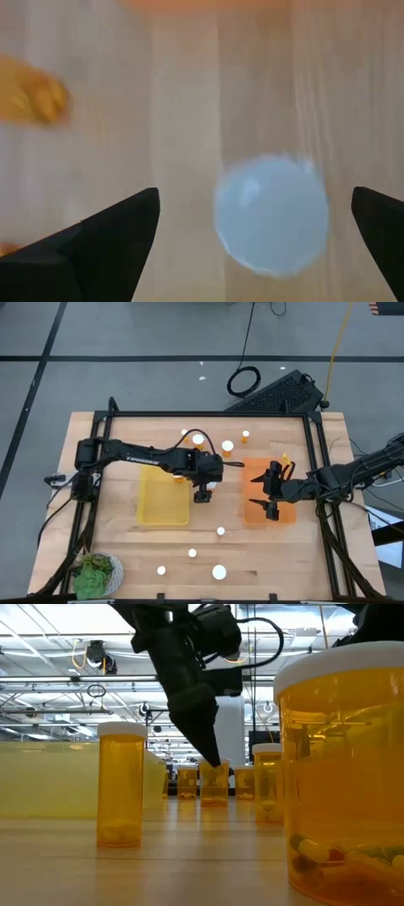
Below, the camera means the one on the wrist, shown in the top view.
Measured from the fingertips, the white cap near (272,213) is 9 millimeters away.
